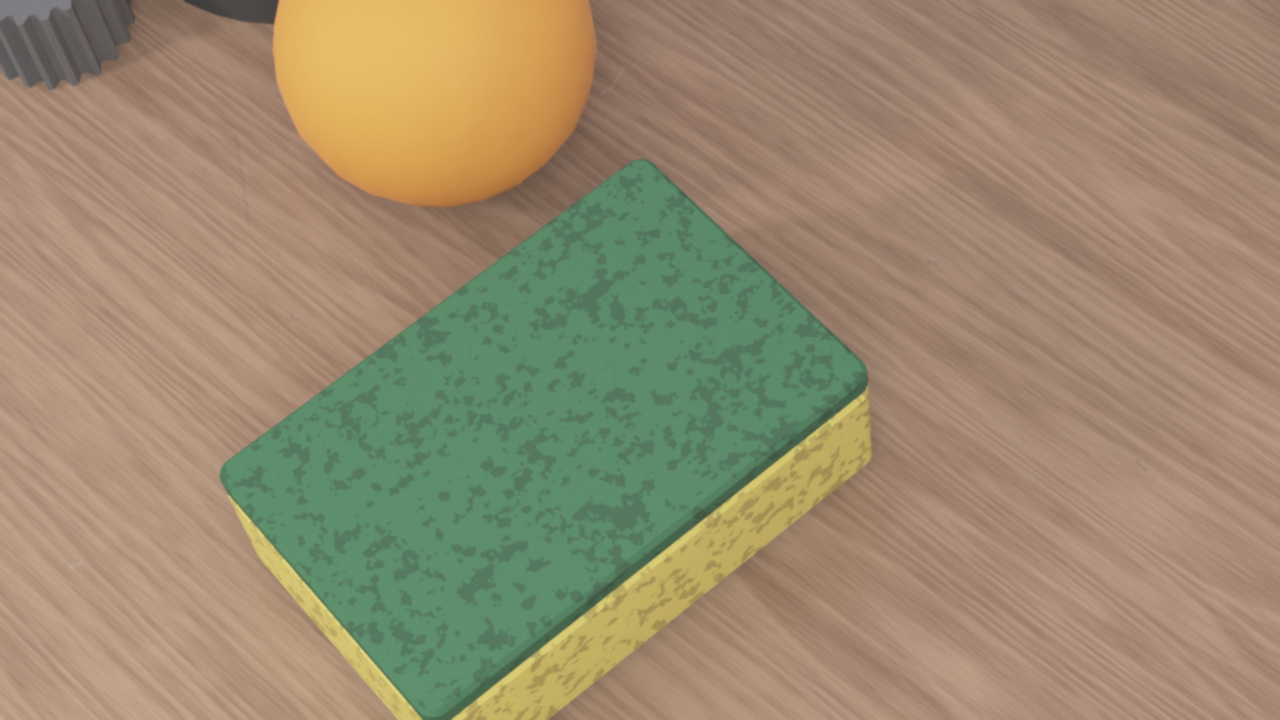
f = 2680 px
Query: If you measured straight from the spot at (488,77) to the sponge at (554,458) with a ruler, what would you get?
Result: about 3.2 in
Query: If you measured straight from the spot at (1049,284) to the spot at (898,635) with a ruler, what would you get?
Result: about 3.3 in
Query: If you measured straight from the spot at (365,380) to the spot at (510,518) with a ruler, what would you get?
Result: about 1.7 in
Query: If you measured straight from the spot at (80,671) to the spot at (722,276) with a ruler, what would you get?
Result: about 5.8 in
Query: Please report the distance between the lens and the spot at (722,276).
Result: about 20.4 in
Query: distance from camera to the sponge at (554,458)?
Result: about 19.8 in
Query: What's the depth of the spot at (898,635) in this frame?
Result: about 20.3 in
